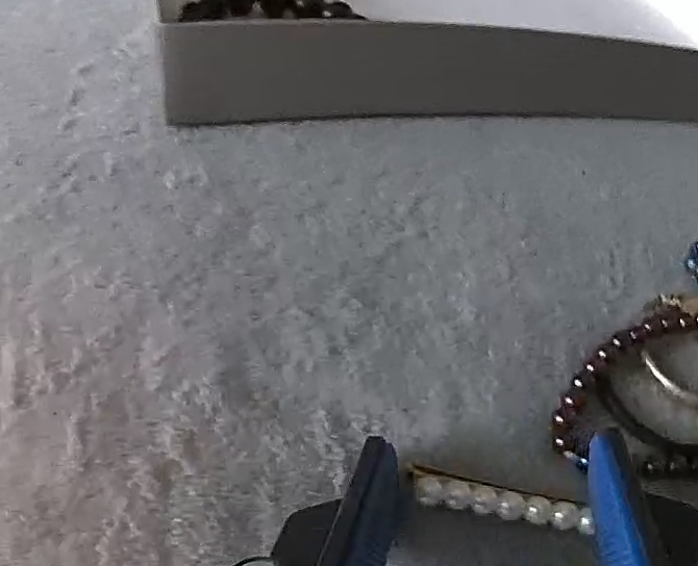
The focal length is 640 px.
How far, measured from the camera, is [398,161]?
198 mm

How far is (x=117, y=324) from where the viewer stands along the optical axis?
14.5 centimetres

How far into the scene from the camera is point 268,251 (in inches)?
6.51

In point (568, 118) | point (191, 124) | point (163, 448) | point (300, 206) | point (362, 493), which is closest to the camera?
point (362, 493)

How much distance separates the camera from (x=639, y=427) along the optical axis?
0.443 feet

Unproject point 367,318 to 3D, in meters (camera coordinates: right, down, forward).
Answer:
(0.004, 0.009, 0.154)

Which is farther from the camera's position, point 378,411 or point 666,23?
point 666,23

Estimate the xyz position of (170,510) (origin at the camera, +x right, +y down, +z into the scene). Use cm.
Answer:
(-3.6, 4.3, 11.6)

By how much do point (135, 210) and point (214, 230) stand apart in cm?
2.4

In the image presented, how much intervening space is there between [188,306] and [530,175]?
117mm

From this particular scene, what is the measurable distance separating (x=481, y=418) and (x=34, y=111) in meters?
0.18

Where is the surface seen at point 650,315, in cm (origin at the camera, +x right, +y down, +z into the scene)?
(8.1, 0.9, 15.9)

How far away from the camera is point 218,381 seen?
0.14 meters

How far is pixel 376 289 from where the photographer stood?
160mm

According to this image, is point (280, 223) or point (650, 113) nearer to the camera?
point (280, 223)

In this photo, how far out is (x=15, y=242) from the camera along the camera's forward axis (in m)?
0.16

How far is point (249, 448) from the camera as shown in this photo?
5.00 inches

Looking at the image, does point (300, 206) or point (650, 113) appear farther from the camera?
point (650, 113)

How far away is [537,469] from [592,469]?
21mm

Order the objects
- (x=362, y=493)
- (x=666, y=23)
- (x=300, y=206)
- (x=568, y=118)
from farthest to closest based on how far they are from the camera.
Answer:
1. (x=666, y=23)
2. (x=568, y=118)
3. (x=300, y=206)
4. (x=362, y=493)

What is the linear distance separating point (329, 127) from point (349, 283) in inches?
2.70

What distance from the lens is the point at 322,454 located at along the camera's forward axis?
0.420 feet
